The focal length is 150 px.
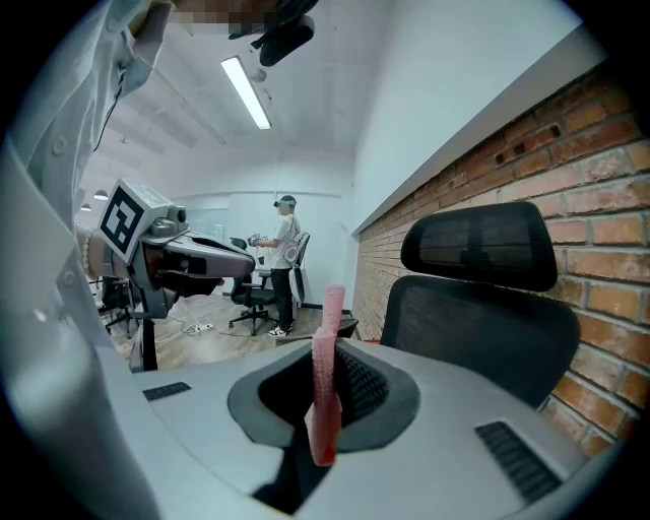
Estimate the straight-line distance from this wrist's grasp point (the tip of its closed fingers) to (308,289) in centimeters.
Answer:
289.6

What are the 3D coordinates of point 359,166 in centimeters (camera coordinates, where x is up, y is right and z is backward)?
(150.1, 51.1, -217.0)

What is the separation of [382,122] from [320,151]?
2.173m

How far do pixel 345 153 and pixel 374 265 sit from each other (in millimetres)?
2521

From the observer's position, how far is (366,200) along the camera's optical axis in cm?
158.7

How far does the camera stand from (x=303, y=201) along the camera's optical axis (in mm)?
2859

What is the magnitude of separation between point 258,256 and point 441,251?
120.05 inches

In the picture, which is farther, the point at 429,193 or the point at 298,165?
the point at 298,165

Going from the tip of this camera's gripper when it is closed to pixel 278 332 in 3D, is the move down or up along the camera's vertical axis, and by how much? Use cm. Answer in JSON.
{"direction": "down", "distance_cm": 85.9}

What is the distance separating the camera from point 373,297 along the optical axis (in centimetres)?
150.2

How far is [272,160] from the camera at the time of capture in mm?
2825

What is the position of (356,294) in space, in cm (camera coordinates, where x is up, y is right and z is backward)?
(-53.6, 49.1, -242.6)

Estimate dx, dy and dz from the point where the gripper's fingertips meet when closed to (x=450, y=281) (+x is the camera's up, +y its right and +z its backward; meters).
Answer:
(-0.006, 0.357, -0.256)

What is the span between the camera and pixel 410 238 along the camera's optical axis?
389 millimetres

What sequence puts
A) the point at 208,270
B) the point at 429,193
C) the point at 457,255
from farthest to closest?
the point at 429,193
the point at 457,255
the point at 208,270

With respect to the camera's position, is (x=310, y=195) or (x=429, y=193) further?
(x=310, y=195)

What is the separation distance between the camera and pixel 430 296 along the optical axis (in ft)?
1.305

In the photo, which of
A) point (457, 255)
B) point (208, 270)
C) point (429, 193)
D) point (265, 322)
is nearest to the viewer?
point (208, 270)

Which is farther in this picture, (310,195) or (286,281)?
(310,195)

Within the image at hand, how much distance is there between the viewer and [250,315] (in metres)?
1.976

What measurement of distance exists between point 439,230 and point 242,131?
158.39 inches

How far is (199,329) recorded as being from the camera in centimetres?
153.3

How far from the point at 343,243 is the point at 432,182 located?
2223 mm

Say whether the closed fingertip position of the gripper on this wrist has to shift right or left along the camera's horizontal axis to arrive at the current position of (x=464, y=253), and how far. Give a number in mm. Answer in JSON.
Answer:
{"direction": "right", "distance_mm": 319}

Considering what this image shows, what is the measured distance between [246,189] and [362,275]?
2933mm

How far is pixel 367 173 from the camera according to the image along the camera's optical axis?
158.1 centimetres

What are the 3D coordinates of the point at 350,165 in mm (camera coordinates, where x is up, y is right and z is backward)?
(1925, 485, -2762)
